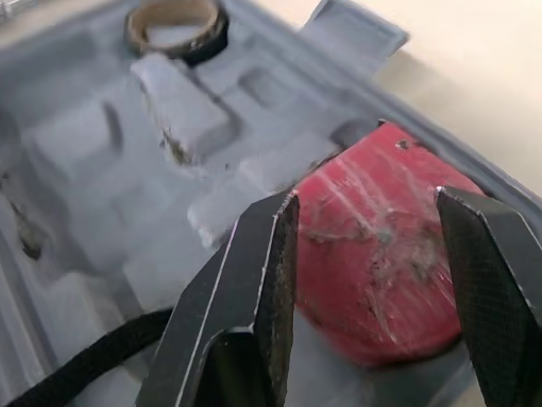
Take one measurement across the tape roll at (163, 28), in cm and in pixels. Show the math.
Actual size ~ 4.5 cm
Edges: (123, 28), (227, 28)
Size in the image = 227 - 123 = 104 px
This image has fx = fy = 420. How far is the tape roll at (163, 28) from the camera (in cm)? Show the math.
Distance = focal length * actual size / size in the image = 420 * 4.5 / 104 = 18.2 cm
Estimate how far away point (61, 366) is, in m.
0.096
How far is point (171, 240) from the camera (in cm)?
12.7
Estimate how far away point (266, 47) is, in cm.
17.7
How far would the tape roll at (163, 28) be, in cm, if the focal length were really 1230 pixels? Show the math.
Distance = focal length * actual size / size in the image = 1230 * 4.5 / 104 = 53.2 cm
